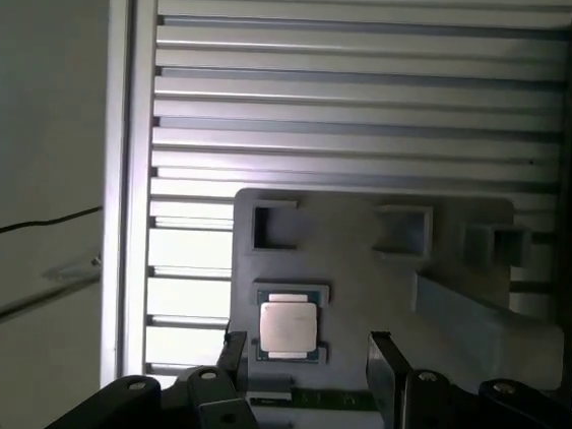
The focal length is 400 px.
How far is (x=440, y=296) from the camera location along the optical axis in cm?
26.2

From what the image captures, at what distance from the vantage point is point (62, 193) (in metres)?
1.128

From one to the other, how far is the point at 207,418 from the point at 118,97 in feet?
0.943

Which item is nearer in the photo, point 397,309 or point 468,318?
point 468,318

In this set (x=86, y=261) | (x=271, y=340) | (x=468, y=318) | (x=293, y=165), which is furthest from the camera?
(x=86, y=261)

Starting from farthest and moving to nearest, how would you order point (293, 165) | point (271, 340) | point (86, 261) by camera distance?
1. point (86, 261)
2. point (293, 165)
3. point (271, 340)

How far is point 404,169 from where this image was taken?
0.318 metres

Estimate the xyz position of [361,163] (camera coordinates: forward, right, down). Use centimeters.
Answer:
(31.7, 5.9, -4.0)

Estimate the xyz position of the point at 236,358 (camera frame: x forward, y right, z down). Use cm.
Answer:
(13.1, -1.6, 4.7)

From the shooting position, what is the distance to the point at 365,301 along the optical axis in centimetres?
31.2

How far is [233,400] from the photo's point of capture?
98 millimetres

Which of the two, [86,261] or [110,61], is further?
[86,261]

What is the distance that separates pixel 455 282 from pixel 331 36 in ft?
0.703

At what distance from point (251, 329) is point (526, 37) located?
0.312 meters

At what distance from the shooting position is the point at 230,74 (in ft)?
1.037

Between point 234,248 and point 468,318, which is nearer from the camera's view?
point 468,318

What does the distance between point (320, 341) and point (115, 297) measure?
0.545 feet

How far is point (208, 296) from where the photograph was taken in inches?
12.52

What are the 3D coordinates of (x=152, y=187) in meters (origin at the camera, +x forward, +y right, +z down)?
(0.316, -0.105, -0.021)

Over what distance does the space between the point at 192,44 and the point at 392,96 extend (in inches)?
6.38

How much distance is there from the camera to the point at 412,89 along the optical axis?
12.46 inches

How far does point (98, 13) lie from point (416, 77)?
1121 mm

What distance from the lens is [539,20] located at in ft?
1.034
